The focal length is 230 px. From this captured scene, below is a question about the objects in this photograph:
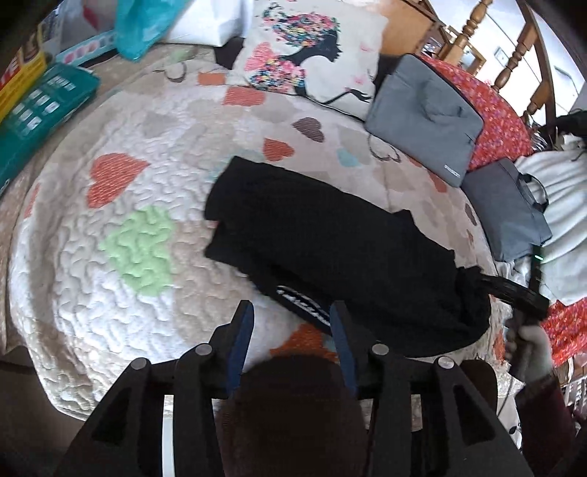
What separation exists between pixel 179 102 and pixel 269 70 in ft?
0.734

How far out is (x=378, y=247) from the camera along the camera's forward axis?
0.859ft

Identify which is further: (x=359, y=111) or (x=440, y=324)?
(x=359, y=111)

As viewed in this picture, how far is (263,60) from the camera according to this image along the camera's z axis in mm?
385

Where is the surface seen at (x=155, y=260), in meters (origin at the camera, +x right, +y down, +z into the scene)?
(-0.138, 0.014, 0.197)

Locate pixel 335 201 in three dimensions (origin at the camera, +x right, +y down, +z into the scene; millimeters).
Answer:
(53, -54, 268)

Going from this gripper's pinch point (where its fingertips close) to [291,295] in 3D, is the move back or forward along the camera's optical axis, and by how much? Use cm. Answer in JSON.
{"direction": "forward", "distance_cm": 8.9}

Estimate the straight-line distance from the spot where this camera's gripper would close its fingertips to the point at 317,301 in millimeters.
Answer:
96

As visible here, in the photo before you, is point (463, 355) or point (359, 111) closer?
point (463, 355)

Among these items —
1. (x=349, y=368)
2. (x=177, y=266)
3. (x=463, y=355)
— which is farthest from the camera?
(x=463, y=355)

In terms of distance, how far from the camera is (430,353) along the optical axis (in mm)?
249

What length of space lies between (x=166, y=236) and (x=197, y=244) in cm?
3.6

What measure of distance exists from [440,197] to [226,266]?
0.561 m

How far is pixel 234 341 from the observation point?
0.080m

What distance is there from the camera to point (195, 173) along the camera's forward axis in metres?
0.270

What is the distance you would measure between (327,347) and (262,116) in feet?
1.365

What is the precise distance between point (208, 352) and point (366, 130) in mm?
609

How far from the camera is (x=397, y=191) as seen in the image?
42.1 cm

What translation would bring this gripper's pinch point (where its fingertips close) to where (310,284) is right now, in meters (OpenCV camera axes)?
(0.018, 0.004, 0.093)

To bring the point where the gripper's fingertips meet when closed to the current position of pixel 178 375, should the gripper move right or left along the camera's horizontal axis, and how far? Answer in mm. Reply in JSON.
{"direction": "left", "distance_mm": 36}

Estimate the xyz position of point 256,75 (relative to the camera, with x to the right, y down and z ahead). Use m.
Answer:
(-0.082, -0.395, 0.406)

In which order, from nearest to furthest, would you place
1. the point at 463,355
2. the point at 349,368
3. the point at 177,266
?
the point at 349,368
the point at 177,266
the point at 463,355

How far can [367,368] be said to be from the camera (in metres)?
0.067

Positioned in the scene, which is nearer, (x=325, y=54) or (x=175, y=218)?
(x=175, y=218)

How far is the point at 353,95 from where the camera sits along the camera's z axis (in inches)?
17.92

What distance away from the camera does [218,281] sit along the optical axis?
0.710ft

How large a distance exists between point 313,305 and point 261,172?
0.166m
